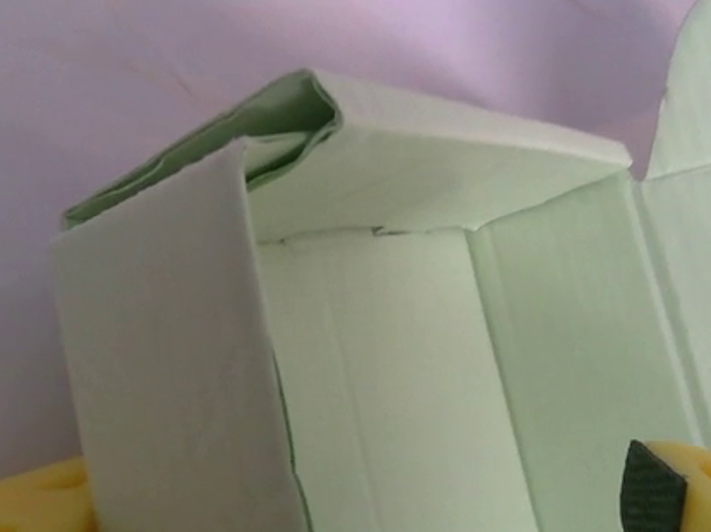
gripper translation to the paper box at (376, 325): 0.3cm to the left / 0.3cm up / 3.2cm forward
